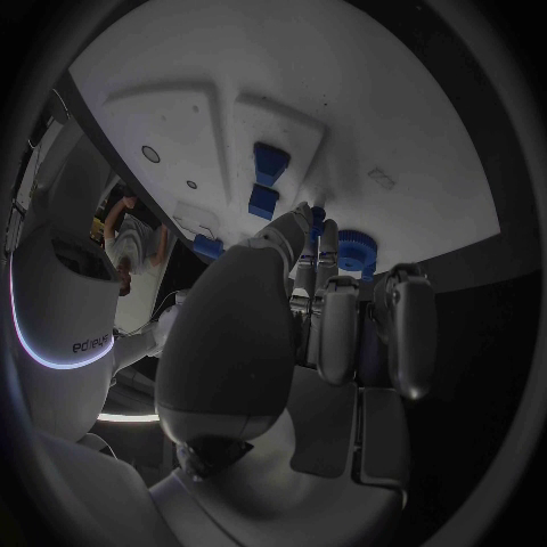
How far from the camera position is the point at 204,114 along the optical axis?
70 mm

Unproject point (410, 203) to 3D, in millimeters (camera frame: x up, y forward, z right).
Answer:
(42, 84, 99)

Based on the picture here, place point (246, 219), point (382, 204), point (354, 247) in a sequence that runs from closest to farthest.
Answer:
point (382, 204) < point (354, 247) < point (246, 219)

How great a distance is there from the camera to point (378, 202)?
0.321 feet

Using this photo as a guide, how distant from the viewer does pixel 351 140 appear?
0.07 m

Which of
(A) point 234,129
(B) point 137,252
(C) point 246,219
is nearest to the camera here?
(A) point 234,129

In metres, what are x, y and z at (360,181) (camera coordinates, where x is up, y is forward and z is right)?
(0.051, 0.090, 0.058)

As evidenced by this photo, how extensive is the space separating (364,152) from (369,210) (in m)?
0.05

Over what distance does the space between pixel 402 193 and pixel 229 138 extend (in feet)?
0.41

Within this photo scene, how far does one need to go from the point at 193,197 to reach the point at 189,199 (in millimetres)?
13

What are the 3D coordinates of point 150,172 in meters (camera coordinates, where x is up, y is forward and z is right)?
(0.092, 0.127, -0.141)

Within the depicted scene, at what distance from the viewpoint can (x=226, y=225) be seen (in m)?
0.22

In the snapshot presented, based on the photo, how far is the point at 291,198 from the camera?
0.12 m

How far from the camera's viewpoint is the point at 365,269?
6.73 inches

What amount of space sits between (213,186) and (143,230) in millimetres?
1724

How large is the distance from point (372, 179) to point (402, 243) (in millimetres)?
78

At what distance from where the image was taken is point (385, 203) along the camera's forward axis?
0.10 m

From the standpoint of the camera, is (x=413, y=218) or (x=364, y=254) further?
(x=364, y=254)

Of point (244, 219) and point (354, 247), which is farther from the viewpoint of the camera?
point (244, 219)

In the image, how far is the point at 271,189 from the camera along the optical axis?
0.12m

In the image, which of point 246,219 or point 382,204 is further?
point 246,219

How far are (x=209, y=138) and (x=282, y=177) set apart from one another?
0.06 metres

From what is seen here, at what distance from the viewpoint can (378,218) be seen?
11.2cm
